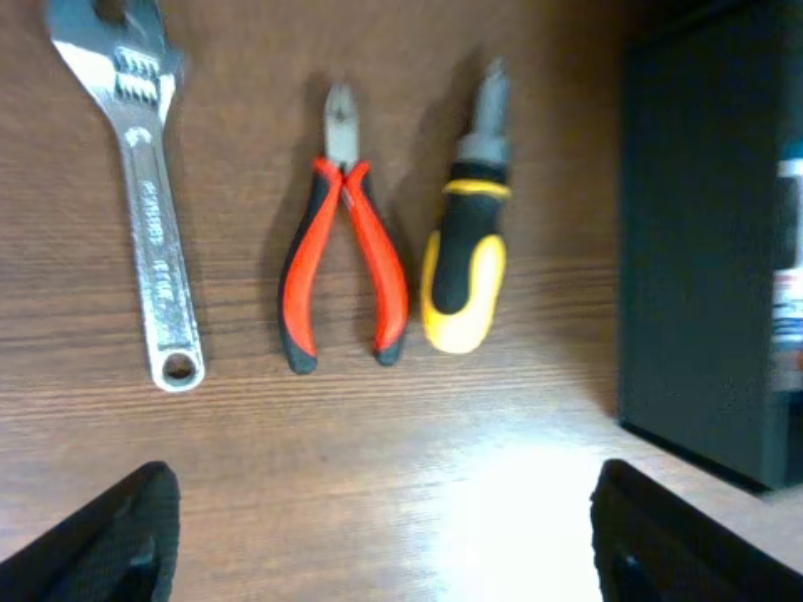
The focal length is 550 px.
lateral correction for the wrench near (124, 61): left
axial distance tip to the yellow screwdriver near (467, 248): 0.13 meters
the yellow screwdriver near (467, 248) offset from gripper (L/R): 0.03 meters to the right
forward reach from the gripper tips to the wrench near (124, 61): 0.12 meters
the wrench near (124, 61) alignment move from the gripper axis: 0.09 meters to the left and 0.07 meters up
